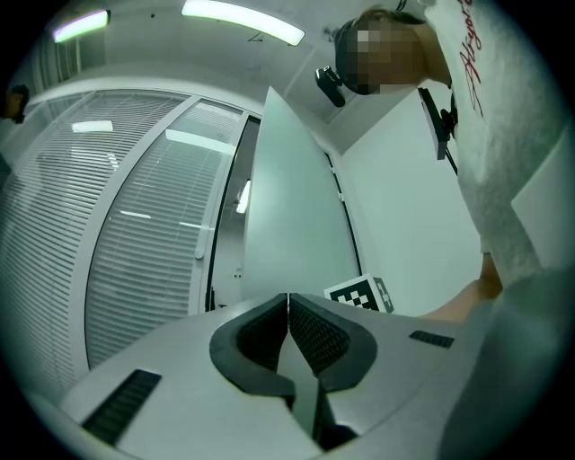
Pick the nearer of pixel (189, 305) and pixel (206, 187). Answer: Pixel (189, 305)
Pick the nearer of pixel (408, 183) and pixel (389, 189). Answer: Pixel (408, 183)
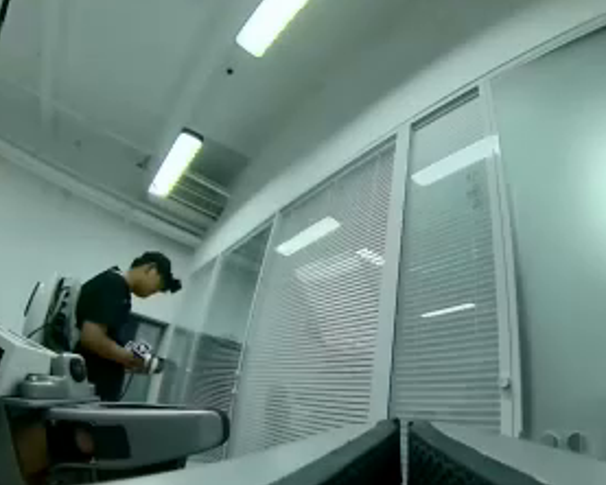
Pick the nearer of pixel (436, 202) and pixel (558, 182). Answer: Pixel (558, 182)
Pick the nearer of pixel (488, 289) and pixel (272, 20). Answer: Pixel (488, 289)
